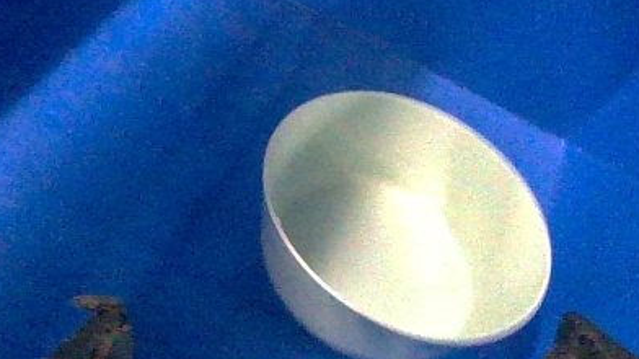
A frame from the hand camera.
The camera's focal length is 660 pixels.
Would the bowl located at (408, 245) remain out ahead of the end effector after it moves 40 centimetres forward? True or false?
False
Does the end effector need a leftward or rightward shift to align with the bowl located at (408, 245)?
Right
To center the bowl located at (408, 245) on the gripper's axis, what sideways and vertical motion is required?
Right 4.8 centimetres, then down 11.1 centimetres
